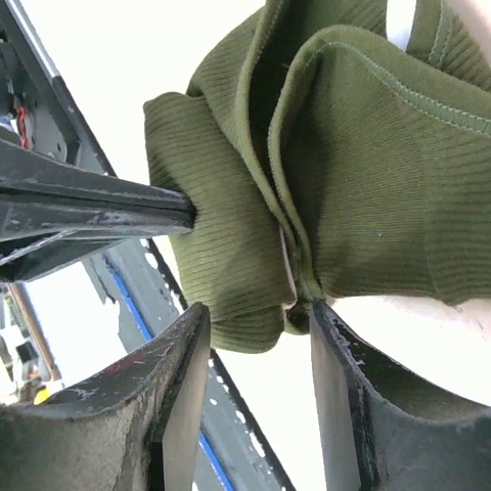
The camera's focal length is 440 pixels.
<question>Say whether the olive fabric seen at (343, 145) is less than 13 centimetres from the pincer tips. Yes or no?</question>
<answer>Yes.</answer>
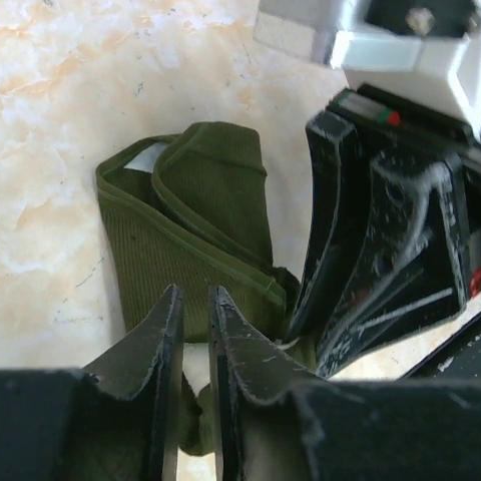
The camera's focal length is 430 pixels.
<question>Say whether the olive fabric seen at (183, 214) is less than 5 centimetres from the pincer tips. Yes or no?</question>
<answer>No.</answer>
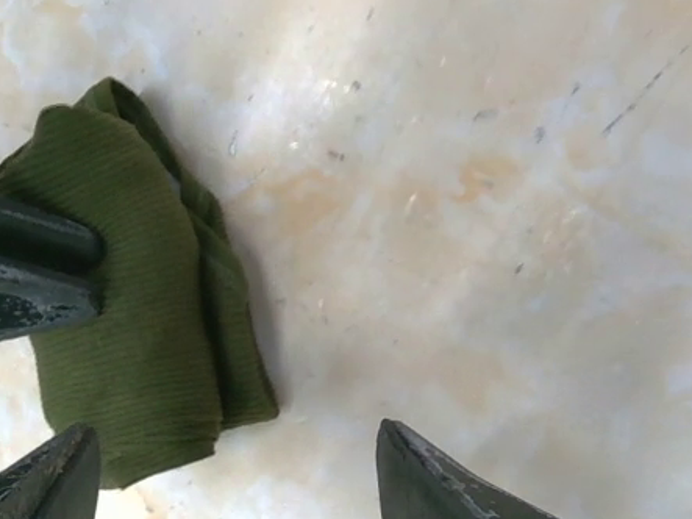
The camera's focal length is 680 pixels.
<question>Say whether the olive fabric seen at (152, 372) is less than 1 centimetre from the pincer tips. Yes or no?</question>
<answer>No.</answer>
